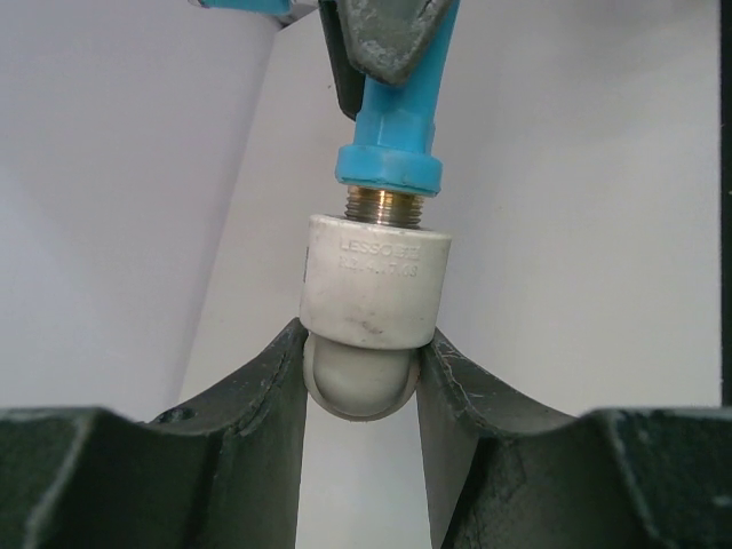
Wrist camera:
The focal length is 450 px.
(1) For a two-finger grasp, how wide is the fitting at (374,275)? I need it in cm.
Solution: About 3.6 centimeters, judging by the image.
